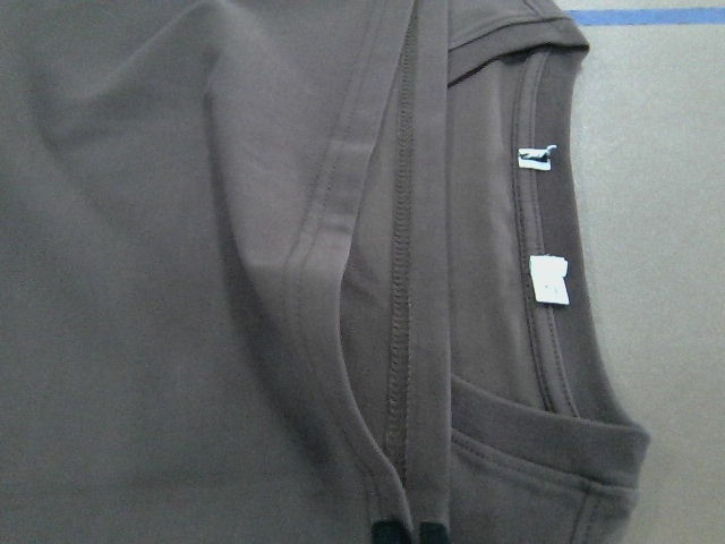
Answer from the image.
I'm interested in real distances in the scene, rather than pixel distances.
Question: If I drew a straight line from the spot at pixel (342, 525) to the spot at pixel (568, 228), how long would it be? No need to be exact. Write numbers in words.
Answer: fifteen centimetres

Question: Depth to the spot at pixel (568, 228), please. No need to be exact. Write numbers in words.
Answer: twenty-three centimetres

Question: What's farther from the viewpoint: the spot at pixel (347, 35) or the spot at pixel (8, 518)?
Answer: the spot at pixel (347, 35)

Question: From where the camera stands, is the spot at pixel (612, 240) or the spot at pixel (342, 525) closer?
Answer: the spot at pixel (342, 525)

